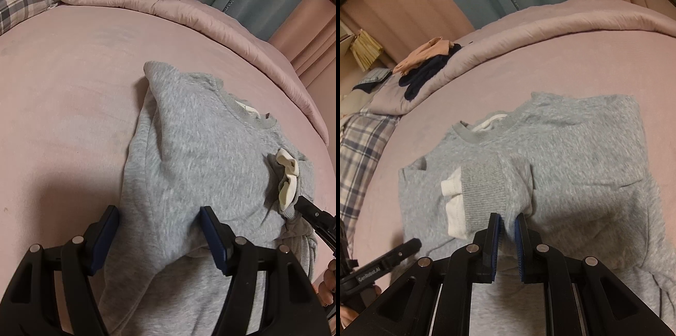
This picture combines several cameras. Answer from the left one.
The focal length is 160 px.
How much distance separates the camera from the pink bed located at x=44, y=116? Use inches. Around 4.4 inches
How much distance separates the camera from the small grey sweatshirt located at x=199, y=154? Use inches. Around 5.2 inches
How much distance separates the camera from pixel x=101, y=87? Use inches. Around 5.9 inches
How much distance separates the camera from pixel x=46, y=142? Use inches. Around 4.2 inches
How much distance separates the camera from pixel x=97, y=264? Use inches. Around 2.4 inches
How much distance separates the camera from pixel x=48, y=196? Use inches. Around 3.7 inches
